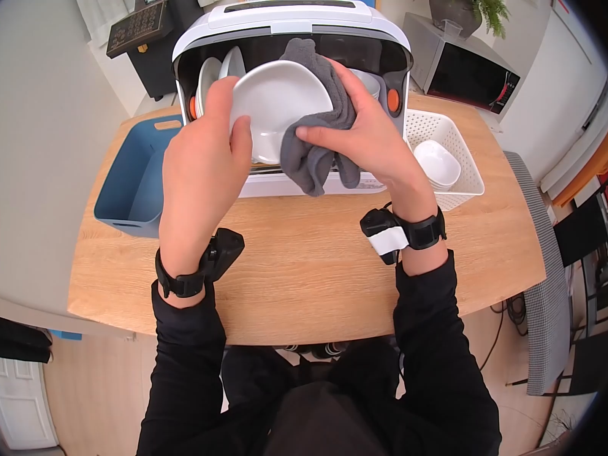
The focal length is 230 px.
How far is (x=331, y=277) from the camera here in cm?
36.4

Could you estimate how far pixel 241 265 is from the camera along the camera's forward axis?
0.368m

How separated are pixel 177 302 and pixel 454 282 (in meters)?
0.339

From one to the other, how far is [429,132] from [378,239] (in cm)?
35.4

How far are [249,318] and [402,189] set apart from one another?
10.97 inches

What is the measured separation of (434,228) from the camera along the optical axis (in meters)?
0.219

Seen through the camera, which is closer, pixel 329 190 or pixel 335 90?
pixel 335 90

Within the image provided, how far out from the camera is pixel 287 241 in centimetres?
38.8

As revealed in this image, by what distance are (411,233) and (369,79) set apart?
0.337m

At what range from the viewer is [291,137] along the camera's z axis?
0.218 m

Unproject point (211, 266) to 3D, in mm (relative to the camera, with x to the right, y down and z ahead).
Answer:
(-97, 41, 230)

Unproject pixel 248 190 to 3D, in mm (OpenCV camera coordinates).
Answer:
(-99, -67, 408)

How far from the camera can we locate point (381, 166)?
0.650 feet

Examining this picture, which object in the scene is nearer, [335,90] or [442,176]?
[335,90]

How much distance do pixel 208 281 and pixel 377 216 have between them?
206 millimetres

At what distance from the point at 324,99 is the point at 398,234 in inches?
6.18

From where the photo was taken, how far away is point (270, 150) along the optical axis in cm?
23.2

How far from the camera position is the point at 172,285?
18.3cm

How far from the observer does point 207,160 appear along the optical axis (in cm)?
15.3

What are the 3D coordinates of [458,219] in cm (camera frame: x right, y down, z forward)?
(31.9, -1.5, 40.3)
